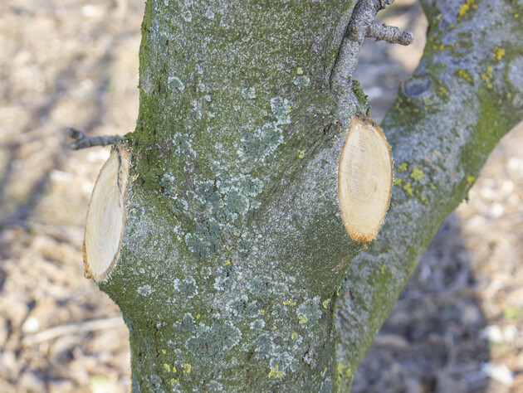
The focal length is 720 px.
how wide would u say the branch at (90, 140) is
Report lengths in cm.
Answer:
0.6 cm.
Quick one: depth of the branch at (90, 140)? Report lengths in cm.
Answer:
42.2 cm.
